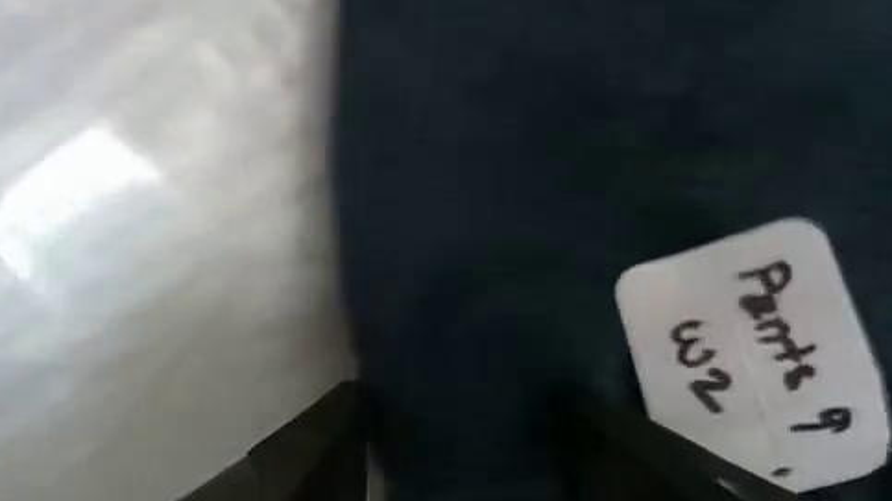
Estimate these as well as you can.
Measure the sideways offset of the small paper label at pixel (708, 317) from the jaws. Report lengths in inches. 1.7 inches right.
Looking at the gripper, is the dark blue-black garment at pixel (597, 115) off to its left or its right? Right.
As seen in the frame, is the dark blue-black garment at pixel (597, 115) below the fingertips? No.
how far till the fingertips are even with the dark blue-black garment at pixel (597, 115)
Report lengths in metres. 0.021 metres.
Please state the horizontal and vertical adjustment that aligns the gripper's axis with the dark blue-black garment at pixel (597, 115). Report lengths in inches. 1.0 inches right, 2.0 inches up.
